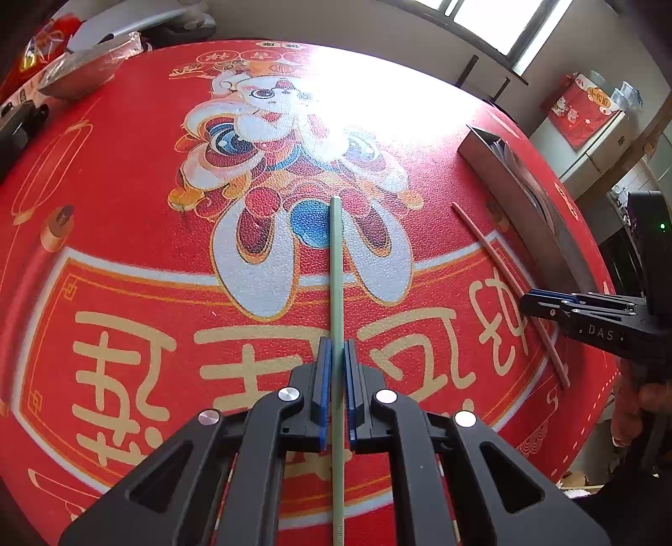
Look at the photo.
**I need to know if pixel [239, 129] is closer than 0.087 m to the camera.**
No

**What is the distance between the camera and the pale green plastic chopstick seen at [336, 269]?**
About 0.150 m

**Out of pixel [462, 78] and pixel [308, 120], which one is the farther away?**
Pixel [462, 78]

**Along the viewing direction, how far away is pixel [366, 145]?**
About 0.222 m

**Quick one: depth of pixel [460, 336]?**
About 0.156 m

